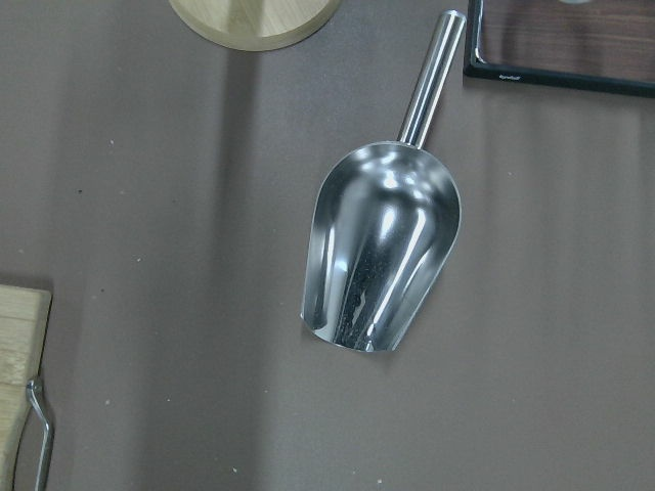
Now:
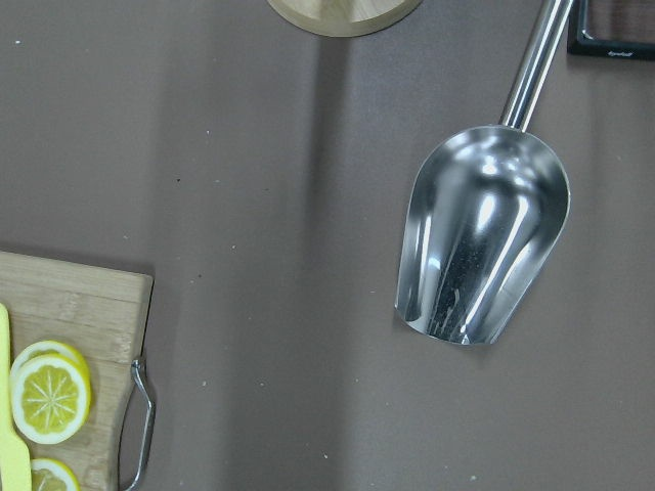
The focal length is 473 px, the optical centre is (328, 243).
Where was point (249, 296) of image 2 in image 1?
[155, 310]
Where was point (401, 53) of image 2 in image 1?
[309, 69]
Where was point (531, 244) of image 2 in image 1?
[429, 254]
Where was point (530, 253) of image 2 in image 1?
[428, 262]
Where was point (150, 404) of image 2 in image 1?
[48, 427]
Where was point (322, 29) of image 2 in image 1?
[231, 42]
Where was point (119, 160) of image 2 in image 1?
[14, 169]
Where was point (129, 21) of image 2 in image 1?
[27, 25]
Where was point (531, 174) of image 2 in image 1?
[428, 188]
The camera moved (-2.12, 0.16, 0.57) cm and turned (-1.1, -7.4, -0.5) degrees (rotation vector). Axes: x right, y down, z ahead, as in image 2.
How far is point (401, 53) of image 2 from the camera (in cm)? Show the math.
Same point in image 1: (309, 69)
Lens distortion: small
Corrected for the turn = (309, 69) rotated by (1.1, 7.4, 0.5) degrees = (372, 58)
Parallax in x = 372 - 401 = -29 px
Pixels from centre = 372 - 328 = 44 px
Depth = (focal length * move right - pixels from centre * move ahead) / parallax = (473 * (-2.12) - 44 * 0.57) / (-29) = (-1002.76 - 25.08) / (-29) = -1027.84 / (-29) = 35.4 cm
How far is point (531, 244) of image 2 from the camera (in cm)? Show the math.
Same point in image 1: (429, 254)
Lens distortion: small
Corrected for the turn = (429, 254) rotated by (1.1, 7.4, 0.5) degrees = (495, 246)
Parallax in x = 495 - 531 = -36 px
Pixels from centre = 495 - 328 = 167 px
Depth = (focal length * move right - pixels from centre * move ahead) / parallax = (473 * (-2.12) - 167 * 0.57) / (-36) = (-1002.76 - 95.19) / (-36) = -1097.95 / (-36) = 30.5 cm
